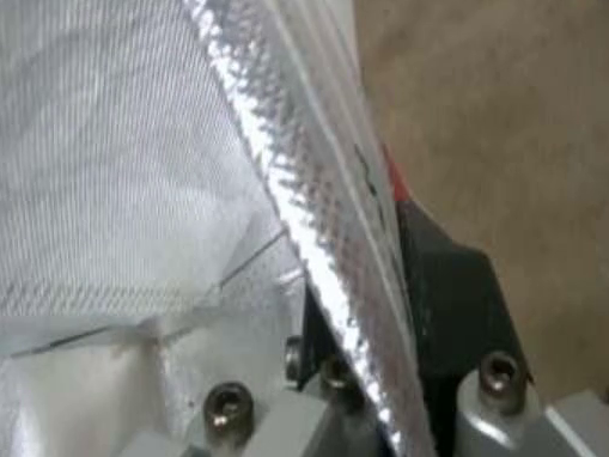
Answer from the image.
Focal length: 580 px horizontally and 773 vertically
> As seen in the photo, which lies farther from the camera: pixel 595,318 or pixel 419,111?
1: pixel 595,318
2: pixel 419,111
2: pixel 419,111
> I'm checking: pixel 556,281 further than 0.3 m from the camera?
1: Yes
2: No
1: Yes
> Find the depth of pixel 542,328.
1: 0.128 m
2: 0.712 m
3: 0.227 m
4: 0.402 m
2: 0.712 m
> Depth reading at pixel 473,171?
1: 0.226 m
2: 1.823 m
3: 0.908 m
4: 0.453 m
3: 0.908 m
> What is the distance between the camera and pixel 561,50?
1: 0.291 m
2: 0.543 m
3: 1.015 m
3: 1.015 m
